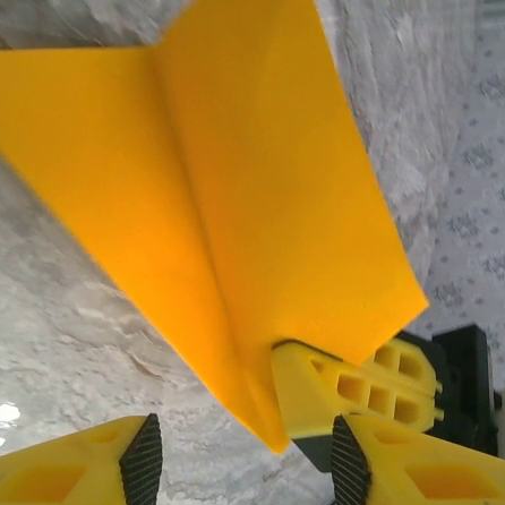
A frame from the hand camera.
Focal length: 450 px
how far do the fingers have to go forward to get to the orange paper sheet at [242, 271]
Still 7.9cm.
